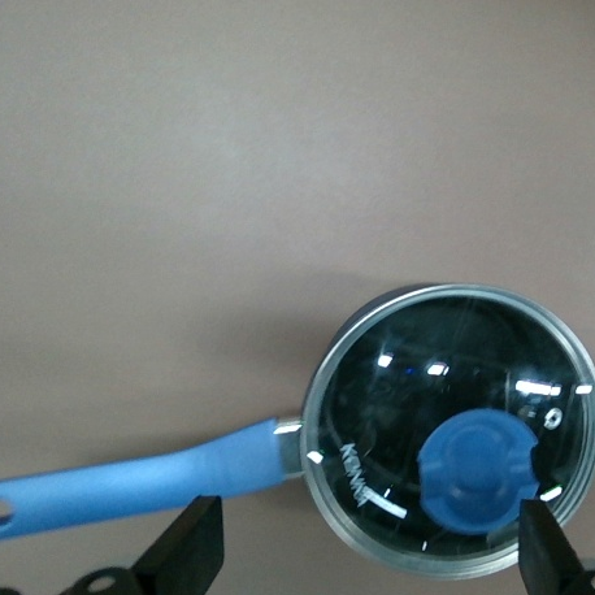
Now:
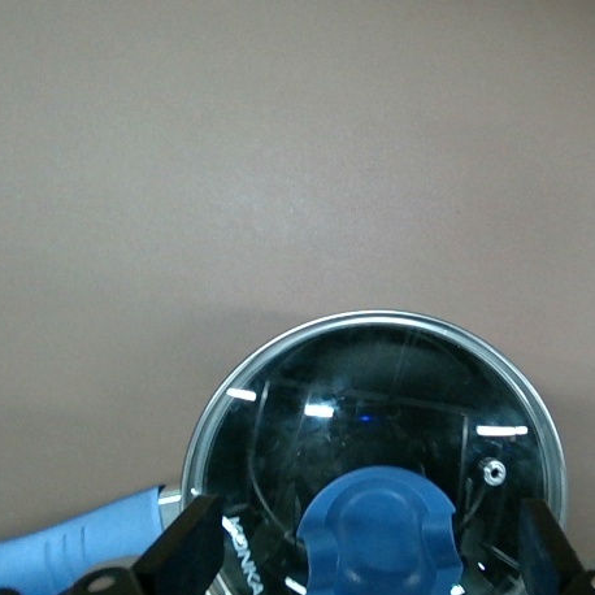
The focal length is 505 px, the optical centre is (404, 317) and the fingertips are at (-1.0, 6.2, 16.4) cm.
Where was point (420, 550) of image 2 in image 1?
[506, 472]
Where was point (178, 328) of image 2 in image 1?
[267, 284]
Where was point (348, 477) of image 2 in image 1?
[456, 418]
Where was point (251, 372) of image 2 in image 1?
[360, 331]
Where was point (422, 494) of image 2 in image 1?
[511, 432]
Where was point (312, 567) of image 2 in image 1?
[425, 481]
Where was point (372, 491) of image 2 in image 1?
[472, 429]
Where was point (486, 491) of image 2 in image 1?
[544, 433]
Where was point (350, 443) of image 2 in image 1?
[440, 392]
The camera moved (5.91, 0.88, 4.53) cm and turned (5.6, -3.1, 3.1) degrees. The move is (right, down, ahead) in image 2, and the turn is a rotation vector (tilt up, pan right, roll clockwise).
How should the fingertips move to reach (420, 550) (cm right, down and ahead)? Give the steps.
Match in image 1: (506, 472)
Lens distortion: small
Without the rotation = (506, 472) rotated by (-5.6, 3.1, -3.1) degrees = (549, 523)
Disparity in x = 549 - 420 = 129 px
Pixels from centre = 549 - 404 = 145 px
Depth = (focal length * move right - pixels from centre * move ahead) / disparity = (505 * 5.91 - 145 * 4.53) / 129 = (2984.55 - 656.85) / 129 = 2327.7 / 129 = 18.0 cm
Right of the camera = (x - centre x) * depth / focal length = (420 - 404) * 18.0 / 505 = 0.6 cm
Down from the camera = (y - centre y) * depth / focal length = (550 - 317) * 18.0 / 505 = 8.3 cm
Offset = (right, down, depth) - fingertips = (0.6, 8.3, 18.0) - (-1.0, 6.2, 16.4) = (1.6, 2.1, 1.6) cm
Would the fingertips close on that exact spot? no
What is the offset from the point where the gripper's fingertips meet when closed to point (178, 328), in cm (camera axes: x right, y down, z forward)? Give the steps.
Match in image 1: (267, 284)
Lens distortion: small
Without the rotation = (267, 284) rotated by (-5.6, 3.1, -3.1) degrees = (296, 340)
Disparity in x = 296 - 178 = 118 px
Pixels from centre = 296 - 404 = -108 px
Depth = (focal length * move right - pixels from centre * move ahead) / disparity = (505 * 5.91 - (-108) * 4.53) / 118 = (2984.55 - (-489.24)) / 118 = 3473.79 / 118 = 29.4 cm
Right of the camera = (x - centre x) * depth / focal length = (178 - 404) * 29.4 / 505 = -13.2 cm
Down from the camera = (y - centre y) * depth / focal length = (328 - 317) * 29.4 / 505 = 0.6 cm
Offset = (right, down, depth) - fingertips = (-13.2, 0.6, 29.4) - (-1.0, 6.2, 16.4) = (-12.2, -5.6, 13.0) cm
Would the fingertips close on that exact spot? no
